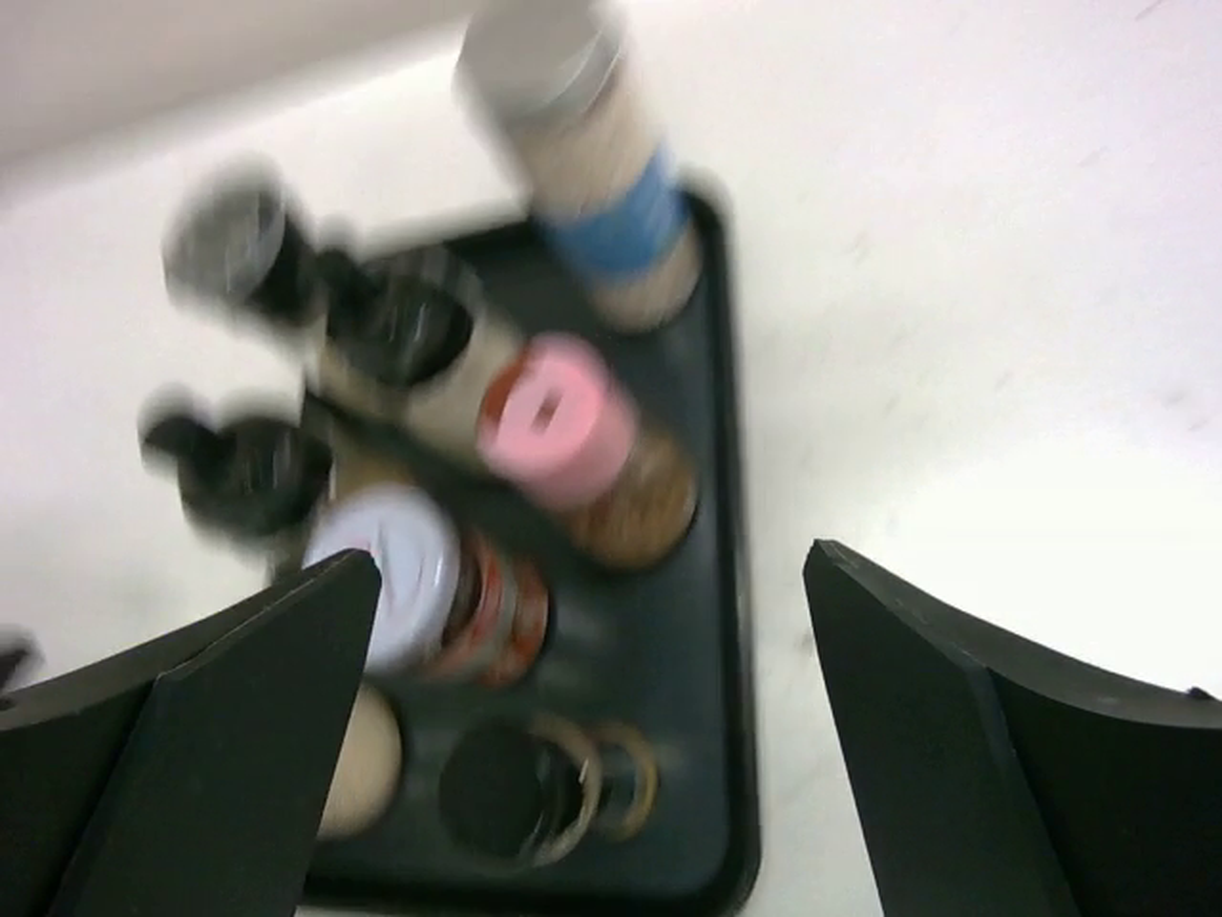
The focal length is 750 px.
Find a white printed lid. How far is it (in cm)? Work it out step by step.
Location: (392, 520)
Edges: (350, 499), (438, 645)
Apparent span = √((438 − 350)² + (645 − 499)²) = 170 px
True span ≈ 6.6 cm
Depth = focal length × true span ÷ apparent span = 750 × 6.6 ÷ 170 = 29.1 cm
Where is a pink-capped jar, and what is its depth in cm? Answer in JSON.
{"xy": [566, 434], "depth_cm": 25.2}
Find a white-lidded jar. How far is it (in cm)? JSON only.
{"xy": [545, 67], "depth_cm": 25.8}
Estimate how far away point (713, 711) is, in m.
0.31
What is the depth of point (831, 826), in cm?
28.0
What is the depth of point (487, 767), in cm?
22.3
